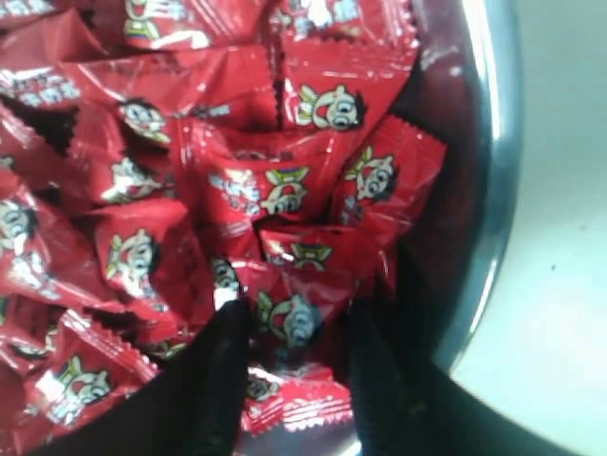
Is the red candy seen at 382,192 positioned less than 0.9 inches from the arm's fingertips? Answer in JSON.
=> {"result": false}
